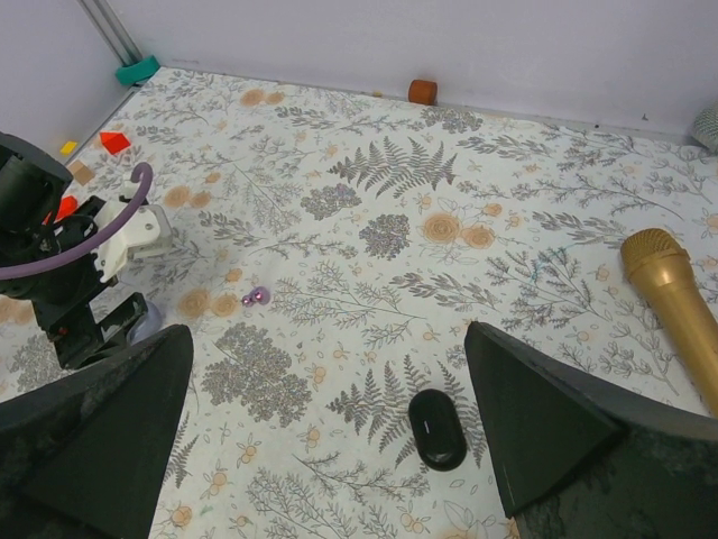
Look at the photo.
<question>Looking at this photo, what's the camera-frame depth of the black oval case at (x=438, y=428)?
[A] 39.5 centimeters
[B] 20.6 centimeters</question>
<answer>[A] 39.5 centimeters</answer>
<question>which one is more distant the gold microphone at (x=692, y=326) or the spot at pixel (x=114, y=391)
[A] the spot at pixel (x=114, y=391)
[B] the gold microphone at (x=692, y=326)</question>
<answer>[B] the gold microphone at (x=692, y=326)</answer>
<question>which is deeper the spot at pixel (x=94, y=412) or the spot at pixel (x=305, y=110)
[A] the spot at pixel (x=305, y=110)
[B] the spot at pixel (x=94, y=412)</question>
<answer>[A] the spot at pixel (x=305, y=110)</answer>
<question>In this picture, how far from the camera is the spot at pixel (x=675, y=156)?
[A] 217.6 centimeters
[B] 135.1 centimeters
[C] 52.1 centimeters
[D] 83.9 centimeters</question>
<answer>[C] 52.1 centimeters</answer>
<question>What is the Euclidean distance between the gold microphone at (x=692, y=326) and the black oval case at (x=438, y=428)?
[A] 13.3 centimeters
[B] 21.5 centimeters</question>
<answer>[B] 21.5 centimeters</answer>
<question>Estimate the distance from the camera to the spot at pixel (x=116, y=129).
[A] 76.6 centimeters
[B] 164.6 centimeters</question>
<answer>[A] 76.6 centimeters</answer>
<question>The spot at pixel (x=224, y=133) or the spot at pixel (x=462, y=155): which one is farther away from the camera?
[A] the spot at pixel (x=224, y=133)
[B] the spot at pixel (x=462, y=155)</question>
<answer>[A] the spot at pixel (x=224, y=133)</answer>
